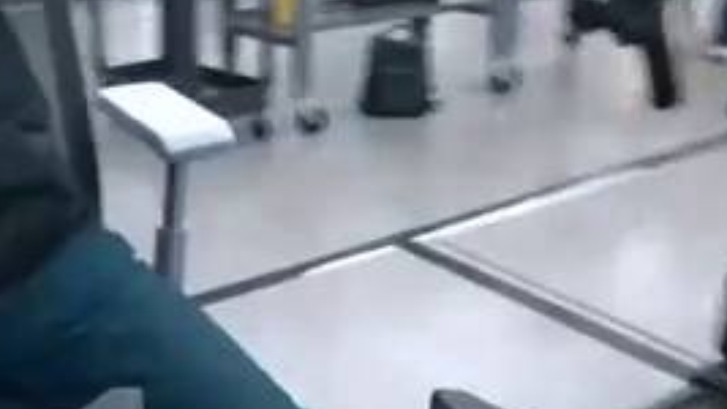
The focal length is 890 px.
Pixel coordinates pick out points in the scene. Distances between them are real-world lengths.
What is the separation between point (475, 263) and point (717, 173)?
1.263 m

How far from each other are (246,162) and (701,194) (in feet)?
5.290

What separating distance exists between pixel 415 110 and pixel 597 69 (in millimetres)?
1353

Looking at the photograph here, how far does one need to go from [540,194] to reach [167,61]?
1535 millimetres

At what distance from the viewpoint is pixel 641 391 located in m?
2.035

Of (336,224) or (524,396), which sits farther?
(336,224)

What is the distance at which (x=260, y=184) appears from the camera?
327.4cm

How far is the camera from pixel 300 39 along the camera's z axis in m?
3.805

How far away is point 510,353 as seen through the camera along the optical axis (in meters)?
2.167

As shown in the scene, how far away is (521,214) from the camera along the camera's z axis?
3045 millimetres

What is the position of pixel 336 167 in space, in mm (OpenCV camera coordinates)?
(-117, -139, 3466)

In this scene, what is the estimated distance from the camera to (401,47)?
4.064 m

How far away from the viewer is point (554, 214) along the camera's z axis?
3.052 meters

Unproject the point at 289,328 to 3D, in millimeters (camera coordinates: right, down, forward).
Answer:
(-191, 314, 2239)

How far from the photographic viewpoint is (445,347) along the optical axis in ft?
7.160

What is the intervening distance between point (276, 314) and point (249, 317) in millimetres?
73

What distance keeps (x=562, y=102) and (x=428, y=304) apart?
2262 millimetres

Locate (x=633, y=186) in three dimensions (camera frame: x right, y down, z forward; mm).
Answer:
(925, -54, 3324)

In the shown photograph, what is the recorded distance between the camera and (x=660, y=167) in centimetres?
352.8
